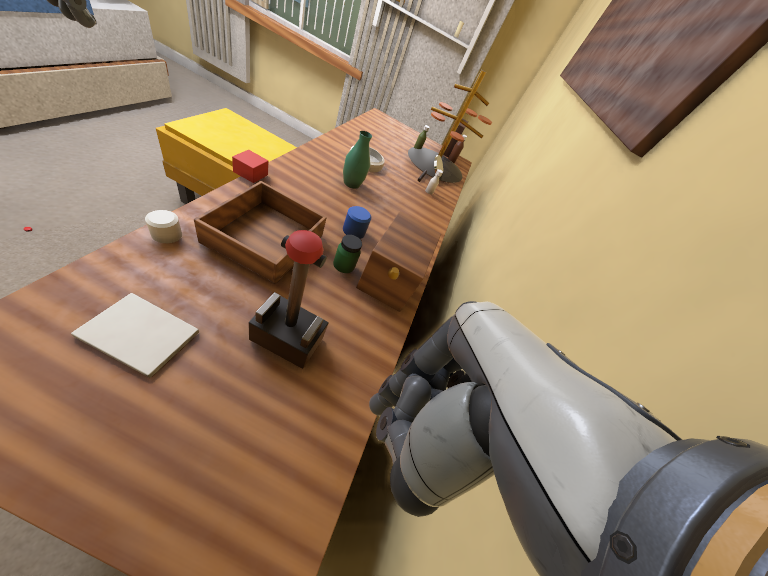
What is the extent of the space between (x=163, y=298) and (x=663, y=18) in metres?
1.099

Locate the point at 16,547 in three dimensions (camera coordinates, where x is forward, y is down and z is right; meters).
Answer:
(0.805, 0.763, -1.080)

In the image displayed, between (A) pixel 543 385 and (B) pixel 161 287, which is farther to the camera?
(B) pixel 161 287

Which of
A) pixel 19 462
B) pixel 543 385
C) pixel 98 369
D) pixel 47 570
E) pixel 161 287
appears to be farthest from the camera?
pixel 47 570

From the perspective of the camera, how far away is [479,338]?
0.108 meters

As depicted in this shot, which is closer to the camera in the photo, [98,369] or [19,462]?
[19,462]

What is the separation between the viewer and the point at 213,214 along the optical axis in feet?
2.018

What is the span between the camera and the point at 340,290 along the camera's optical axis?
0.687 meters

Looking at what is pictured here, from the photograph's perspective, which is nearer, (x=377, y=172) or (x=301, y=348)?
(x=301, y=348)

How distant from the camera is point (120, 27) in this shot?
1.898 meters

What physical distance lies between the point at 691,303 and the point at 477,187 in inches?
69.38

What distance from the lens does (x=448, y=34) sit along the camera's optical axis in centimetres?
189.5

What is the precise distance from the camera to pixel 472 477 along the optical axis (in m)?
0.088

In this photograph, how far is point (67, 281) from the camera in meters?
0.487

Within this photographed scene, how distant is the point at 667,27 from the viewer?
19.37 inches

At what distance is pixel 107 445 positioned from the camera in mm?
381

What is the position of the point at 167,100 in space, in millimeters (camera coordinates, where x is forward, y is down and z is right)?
(2402, -1643, -1898)

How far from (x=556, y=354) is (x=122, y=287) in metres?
0.691

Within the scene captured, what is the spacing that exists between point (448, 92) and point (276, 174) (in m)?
1.908

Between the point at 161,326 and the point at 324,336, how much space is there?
0.948 ft

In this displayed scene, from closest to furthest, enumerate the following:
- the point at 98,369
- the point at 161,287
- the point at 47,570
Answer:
the point at 98,369
the point at 161,287
the point at 47,570

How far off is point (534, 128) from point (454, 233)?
2.247ft

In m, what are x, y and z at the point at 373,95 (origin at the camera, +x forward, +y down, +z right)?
(2.312, -1.624, -0.089)
